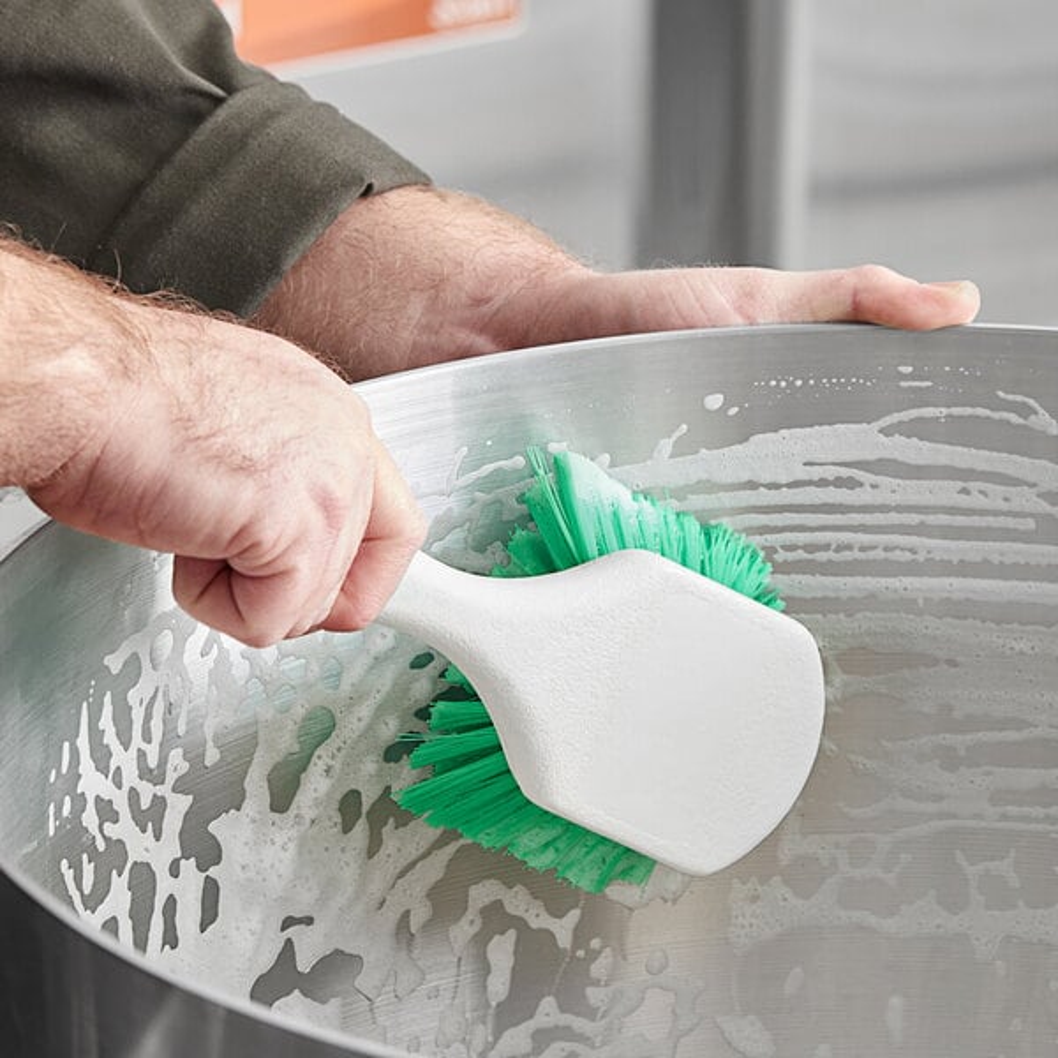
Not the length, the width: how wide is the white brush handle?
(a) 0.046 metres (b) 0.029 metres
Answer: (b)
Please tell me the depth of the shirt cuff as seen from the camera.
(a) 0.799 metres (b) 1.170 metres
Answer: (a)
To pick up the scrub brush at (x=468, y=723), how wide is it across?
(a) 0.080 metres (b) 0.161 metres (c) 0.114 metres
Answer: (c)
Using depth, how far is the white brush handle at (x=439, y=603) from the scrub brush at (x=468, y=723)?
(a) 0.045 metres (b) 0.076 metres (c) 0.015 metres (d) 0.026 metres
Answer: (b)
